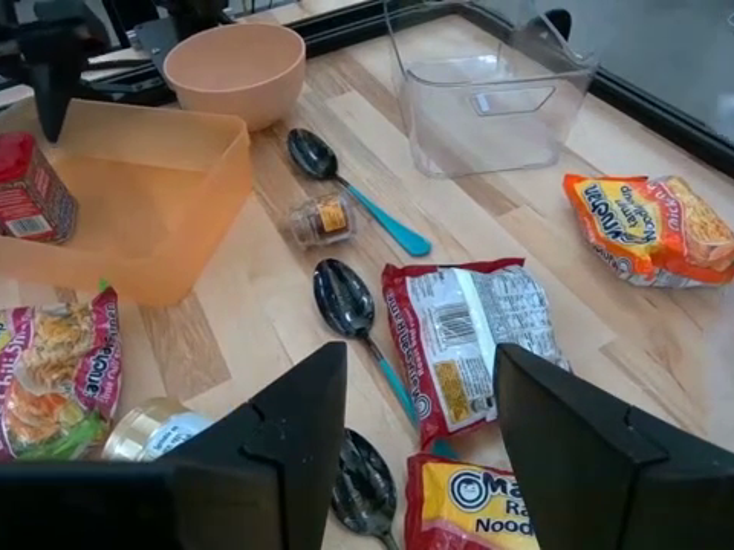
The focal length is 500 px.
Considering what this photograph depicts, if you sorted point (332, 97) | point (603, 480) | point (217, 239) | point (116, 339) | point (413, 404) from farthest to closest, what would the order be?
1. point (332, 97)
2. point (217, 239)
3. point (116, 339)
4. point (413, 404)
5. point (603, 480)

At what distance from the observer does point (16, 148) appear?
0.428 meters

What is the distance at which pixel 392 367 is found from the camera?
362 millimetres

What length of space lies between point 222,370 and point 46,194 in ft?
0.788

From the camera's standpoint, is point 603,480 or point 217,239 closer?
point 603,480

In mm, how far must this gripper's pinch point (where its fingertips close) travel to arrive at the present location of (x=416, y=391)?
219

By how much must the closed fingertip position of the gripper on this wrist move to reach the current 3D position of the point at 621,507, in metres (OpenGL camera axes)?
(0.019, -0.010, 0.049)

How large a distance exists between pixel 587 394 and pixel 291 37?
561 millimetres

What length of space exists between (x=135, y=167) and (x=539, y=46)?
501mm

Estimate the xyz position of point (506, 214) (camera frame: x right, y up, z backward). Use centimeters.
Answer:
(12.9, 5.6, -45.9)

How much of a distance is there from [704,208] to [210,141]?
1.455ft

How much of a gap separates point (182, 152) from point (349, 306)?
0.269 meters

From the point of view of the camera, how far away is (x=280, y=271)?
430 mm

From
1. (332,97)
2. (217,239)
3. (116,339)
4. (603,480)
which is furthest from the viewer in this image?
(332,97)

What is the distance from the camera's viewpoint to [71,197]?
1.589 feet

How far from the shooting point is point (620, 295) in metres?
0.392

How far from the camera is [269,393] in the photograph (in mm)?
78

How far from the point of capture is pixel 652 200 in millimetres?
393

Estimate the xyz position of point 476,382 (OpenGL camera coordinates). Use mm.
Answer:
(69, -68, -311)

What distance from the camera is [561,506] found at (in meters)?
0.075

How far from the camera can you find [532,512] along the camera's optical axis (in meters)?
0.086

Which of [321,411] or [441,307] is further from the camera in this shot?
[441,307]

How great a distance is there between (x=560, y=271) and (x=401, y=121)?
26.1cm

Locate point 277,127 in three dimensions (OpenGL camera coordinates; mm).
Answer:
(-102, 168, -570)

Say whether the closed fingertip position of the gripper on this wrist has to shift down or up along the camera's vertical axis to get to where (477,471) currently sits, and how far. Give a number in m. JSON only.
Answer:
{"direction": "down", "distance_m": 0.092}

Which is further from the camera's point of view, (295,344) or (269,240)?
(269,240)

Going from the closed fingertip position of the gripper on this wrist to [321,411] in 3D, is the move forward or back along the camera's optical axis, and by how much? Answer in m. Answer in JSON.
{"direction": "back", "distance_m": 0.031}
